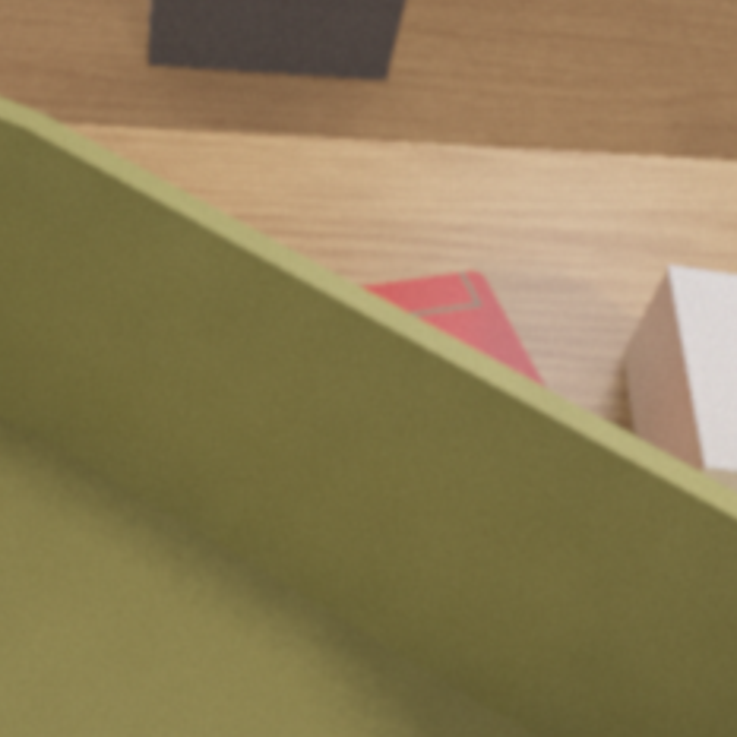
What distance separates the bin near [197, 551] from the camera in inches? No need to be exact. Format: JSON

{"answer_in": 10}

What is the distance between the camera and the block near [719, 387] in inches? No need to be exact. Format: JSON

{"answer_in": 11}

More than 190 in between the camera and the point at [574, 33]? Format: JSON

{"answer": false}

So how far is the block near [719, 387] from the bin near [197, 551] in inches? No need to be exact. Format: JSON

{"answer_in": 5}

